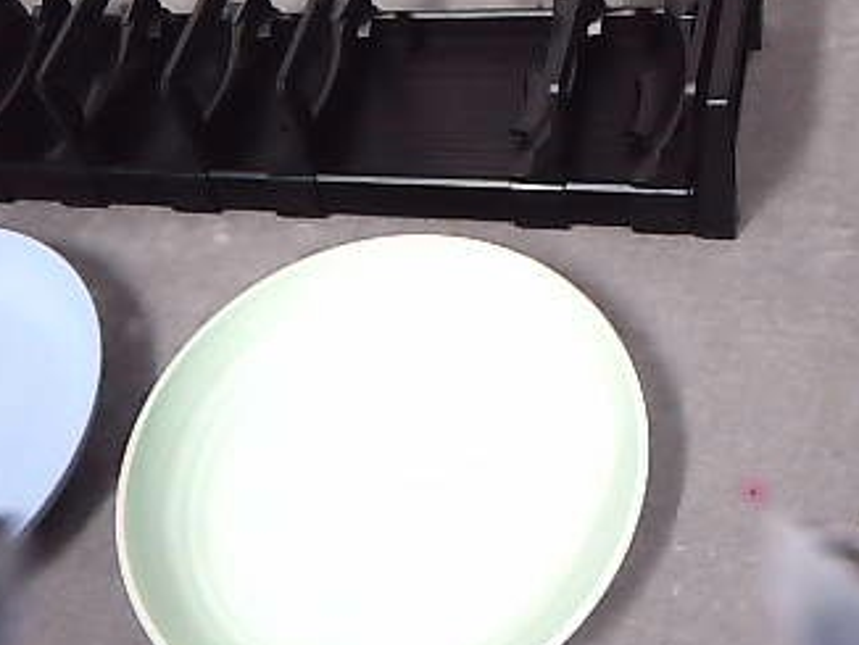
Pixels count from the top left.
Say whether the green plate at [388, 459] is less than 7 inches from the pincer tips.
No
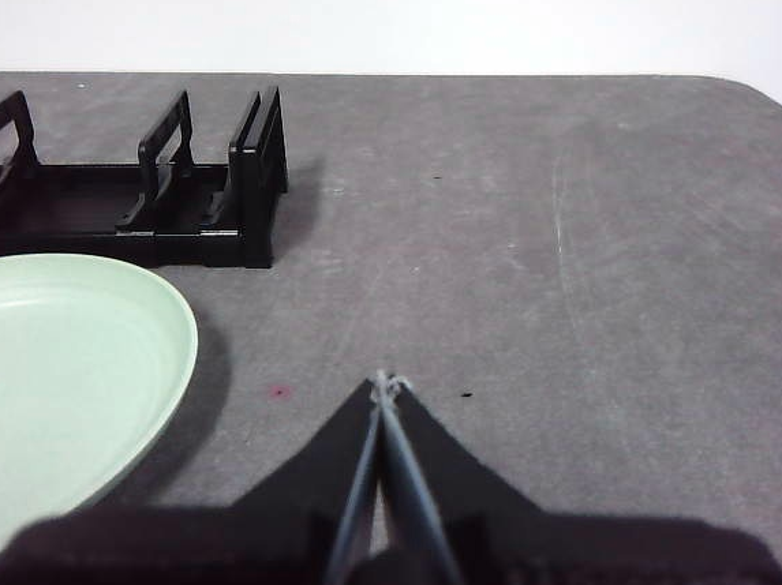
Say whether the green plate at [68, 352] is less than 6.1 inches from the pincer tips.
No
